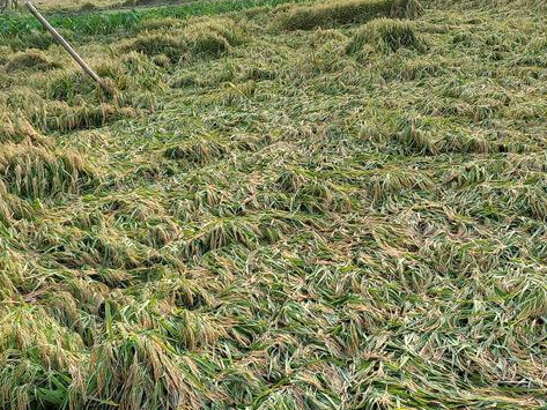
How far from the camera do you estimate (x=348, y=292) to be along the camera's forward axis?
3165mm

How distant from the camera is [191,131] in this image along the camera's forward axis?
255 inches

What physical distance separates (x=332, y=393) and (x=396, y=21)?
342 inches

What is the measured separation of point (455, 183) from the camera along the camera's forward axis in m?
4.41

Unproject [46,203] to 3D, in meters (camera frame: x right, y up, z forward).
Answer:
(-1.84, 0.00, 4.88)

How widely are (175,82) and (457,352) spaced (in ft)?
25.5

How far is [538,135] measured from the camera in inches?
199

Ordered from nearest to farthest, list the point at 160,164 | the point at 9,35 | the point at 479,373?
the point at 479,373, the point at 160,164, the point at 9,35

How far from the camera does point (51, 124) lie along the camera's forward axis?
738 centimetres

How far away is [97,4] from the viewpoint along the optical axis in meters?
32.2

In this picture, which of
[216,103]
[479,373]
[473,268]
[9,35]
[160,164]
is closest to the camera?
[479,373]

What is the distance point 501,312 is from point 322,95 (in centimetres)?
521

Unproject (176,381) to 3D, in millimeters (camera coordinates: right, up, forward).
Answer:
(-412, -770, 2449)

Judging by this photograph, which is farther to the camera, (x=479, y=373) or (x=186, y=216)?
(x=186, y=216)

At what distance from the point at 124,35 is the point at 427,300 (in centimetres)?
1382

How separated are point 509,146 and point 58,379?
13.5ft

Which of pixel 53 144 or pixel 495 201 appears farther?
pixel 53 144

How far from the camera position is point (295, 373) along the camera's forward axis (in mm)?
2571

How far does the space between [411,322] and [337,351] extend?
425 millimetres

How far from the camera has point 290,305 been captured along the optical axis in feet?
10.2

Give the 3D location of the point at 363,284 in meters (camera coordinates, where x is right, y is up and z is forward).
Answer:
(0.53, -0.46, 3.17)

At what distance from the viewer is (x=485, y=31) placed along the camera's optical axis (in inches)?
381
